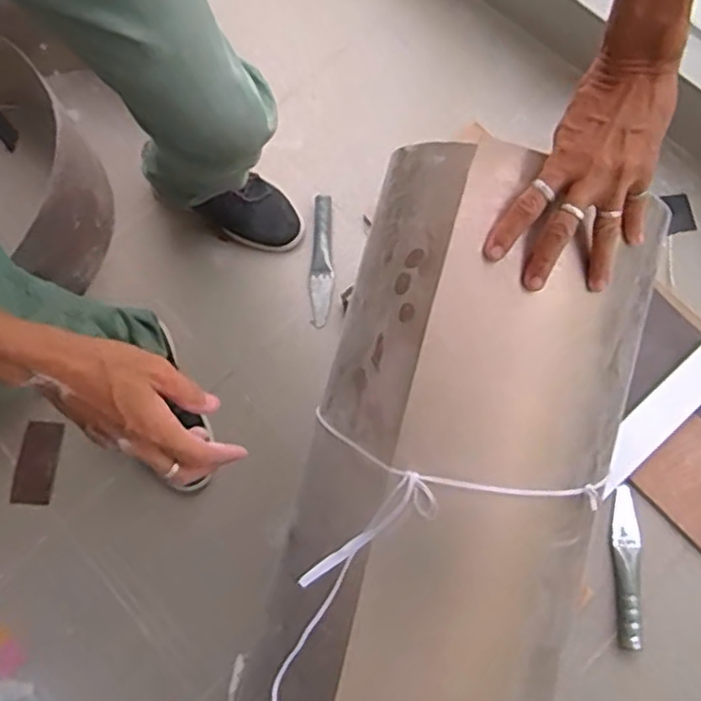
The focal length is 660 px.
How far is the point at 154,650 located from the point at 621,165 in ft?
2.63

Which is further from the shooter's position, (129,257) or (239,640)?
(129,257)

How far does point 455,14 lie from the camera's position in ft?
3.72

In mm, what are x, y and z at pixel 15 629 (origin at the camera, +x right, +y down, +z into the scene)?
(-442, 369, 881)

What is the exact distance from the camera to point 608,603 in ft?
2.83

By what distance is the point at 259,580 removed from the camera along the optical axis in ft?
2.91

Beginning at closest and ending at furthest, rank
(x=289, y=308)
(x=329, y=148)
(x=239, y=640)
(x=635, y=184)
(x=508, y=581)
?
(x=635, y=184) < (x=508, y=581) < (x=239, y=640) < (x=289, y=308) < (x=329, y=148)

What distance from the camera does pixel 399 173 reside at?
1.898 feet

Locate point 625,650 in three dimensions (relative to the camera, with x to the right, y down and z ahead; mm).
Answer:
(353, 385, 849)

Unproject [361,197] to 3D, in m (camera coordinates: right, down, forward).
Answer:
(0.017, -0.244, 1.045)

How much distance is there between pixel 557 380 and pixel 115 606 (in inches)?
26.77

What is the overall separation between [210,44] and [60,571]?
71.2cm

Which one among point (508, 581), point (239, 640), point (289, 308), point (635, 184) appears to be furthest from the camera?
point (289, 308)

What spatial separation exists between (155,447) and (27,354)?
0.11 meters

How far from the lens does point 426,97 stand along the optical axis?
1.09 metres

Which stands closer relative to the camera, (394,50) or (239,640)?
(239,640)

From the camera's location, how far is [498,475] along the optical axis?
0.52 metres

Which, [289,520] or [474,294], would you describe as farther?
[289,520]

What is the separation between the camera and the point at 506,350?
517mm

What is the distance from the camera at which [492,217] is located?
501 mm

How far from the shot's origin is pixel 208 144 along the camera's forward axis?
23.83 inches

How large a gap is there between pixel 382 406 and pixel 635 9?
333 millimetres

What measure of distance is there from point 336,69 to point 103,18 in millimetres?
706
